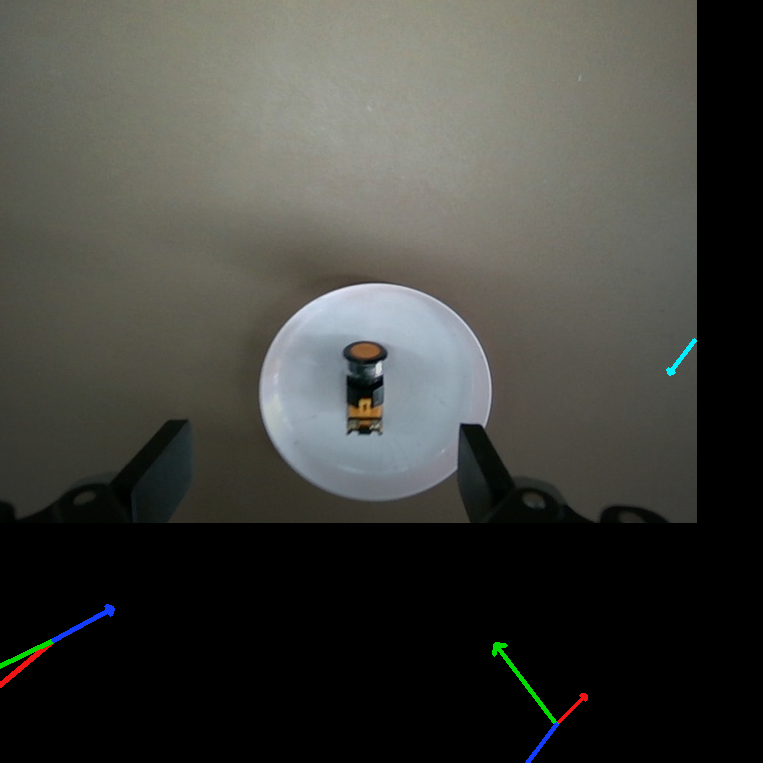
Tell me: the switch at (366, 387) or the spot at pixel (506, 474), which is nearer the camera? The spot at pixel (506, 474).
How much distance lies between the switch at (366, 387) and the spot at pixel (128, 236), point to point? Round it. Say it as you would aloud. Twenty-two centimetres.
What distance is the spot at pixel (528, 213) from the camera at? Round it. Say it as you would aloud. Thirty-six centimetres.
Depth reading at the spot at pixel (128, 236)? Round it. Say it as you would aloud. Thirty-seven centimetres.
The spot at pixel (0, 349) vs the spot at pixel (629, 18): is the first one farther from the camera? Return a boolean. True
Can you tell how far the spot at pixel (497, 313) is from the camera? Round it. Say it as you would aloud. Thirty-seven centimetres.
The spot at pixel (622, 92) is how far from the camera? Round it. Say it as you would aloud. Thirty-four centimetres.
